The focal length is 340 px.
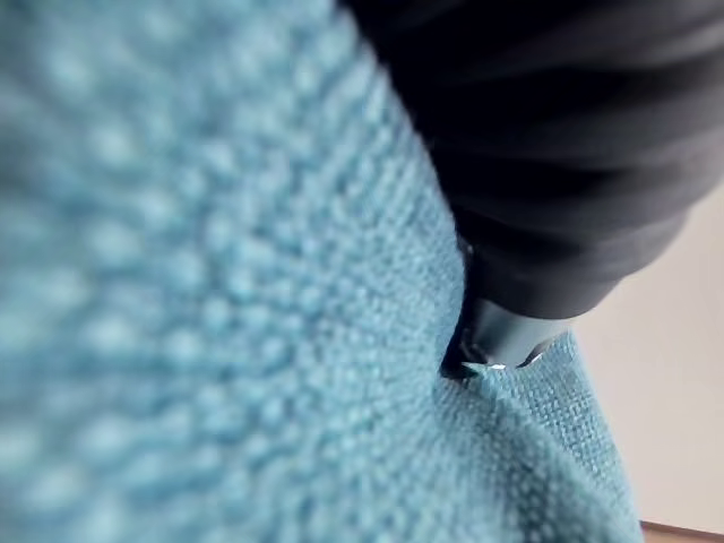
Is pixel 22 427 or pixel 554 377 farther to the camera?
pixel 554 377

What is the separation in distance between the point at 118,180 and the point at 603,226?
0.090m

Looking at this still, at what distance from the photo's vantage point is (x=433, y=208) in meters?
0.082

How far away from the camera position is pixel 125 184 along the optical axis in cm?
4.7

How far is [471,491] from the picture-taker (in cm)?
9.6

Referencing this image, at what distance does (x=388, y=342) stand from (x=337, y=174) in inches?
1.61

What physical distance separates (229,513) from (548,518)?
8.7cm

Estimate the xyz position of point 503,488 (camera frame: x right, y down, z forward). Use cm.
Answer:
(3.9, 6.1, 10.1)

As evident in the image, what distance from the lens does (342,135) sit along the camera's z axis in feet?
0.201

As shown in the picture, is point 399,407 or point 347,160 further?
point 399,407

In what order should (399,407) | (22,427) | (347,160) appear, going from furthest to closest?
(399,407)
(347,160)
(22,427)

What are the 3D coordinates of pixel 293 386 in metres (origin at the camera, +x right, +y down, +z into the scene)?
(-0.014, 0.019, 0.063)

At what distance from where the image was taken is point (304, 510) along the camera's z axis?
0.062 m

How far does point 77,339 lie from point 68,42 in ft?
0.123

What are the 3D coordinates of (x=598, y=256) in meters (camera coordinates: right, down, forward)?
(0.054, -0.006, 0.081)

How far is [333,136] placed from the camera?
0.198ft

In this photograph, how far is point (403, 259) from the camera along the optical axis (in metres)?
0.080

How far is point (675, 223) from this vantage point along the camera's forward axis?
0.258ft

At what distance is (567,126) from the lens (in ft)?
0.198

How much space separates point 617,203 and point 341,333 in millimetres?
62

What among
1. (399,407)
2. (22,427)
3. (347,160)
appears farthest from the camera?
(399,407)
